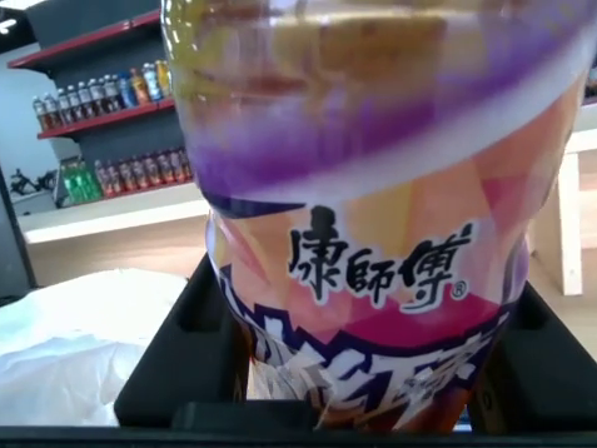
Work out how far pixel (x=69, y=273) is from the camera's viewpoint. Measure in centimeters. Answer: 77.1 cm.
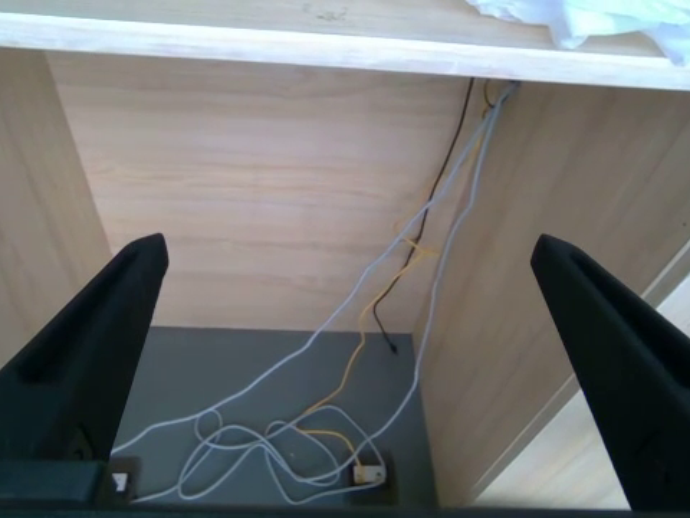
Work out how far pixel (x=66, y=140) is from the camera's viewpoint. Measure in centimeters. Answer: 84.8 cm.
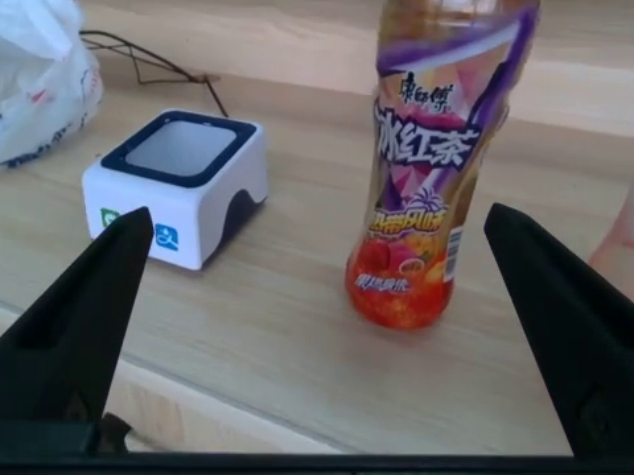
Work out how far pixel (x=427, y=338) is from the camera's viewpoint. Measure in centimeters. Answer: 26.8 cm.
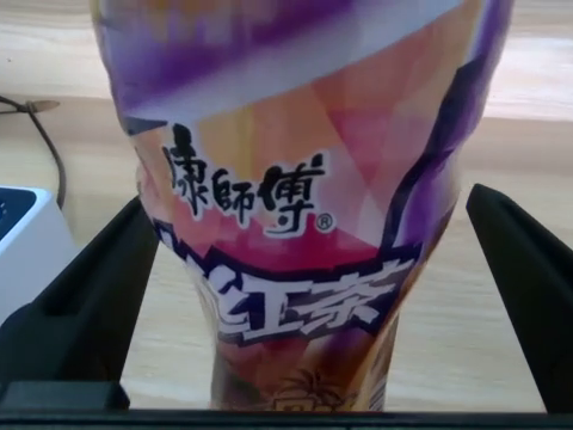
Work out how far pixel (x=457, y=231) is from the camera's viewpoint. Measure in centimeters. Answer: 27.7 cm.
